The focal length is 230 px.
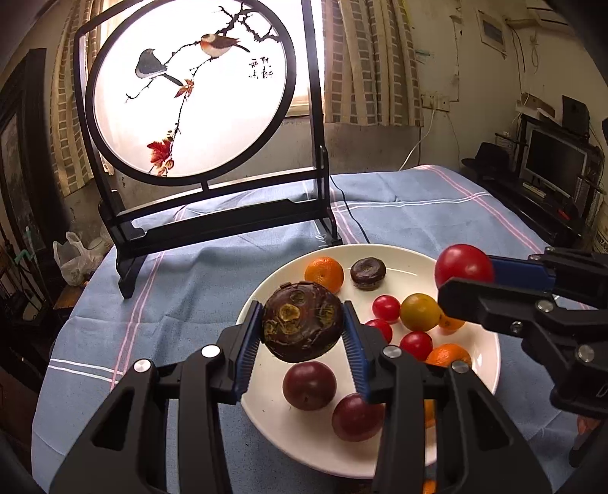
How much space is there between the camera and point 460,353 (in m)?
0.140

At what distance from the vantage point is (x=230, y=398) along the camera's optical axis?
0.064 metres

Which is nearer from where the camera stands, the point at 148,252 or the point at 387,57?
the point at 148,252

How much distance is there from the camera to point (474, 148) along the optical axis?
0.977 metres

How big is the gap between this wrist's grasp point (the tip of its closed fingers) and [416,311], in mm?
121

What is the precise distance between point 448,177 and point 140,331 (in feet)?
2.446

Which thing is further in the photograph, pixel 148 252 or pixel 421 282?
pixel 148 252

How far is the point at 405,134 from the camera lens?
0.944 metres

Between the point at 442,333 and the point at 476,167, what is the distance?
115.0 cm

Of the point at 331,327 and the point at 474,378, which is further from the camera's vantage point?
the point at 331,327

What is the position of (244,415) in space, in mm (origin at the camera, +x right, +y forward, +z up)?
(-49, 161, -143)

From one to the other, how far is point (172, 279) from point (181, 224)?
0.086 metres

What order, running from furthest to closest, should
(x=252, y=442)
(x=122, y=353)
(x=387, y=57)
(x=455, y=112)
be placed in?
1. (x=455, y=112)
2. (x=387, y=57)
3. (x=122, y=353)
4. (x=252, y=442)

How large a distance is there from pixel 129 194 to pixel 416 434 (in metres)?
1.301

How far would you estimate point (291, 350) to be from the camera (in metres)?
0.097

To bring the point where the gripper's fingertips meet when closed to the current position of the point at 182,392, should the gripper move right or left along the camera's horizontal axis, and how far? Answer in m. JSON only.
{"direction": "left", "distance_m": 0.036}

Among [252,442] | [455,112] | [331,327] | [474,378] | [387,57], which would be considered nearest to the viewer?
[474,378]

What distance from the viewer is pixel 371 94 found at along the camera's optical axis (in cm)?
69.0

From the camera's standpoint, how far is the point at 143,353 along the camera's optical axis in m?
0.208

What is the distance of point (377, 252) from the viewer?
283mm

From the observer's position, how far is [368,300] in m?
0.252

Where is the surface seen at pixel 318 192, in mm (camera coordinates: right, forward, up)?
(27, 344, 87)

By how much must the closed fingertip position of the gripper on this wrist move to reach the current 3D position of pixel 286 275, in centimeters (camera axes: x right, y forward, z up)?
(-1.6, 13.3, 0.6)

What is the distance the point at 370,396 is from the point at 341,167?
1.076 metres

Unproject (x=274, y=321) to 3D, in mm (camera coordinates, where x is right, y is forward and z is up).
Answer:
(-12, 105, -33)

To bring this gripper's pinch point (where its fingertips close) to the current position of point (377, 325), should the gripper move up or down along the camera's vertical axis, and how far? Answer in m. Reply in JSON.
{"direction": "down", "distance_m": 0.032}

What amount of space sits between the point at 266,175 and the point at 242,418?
0.980 feet
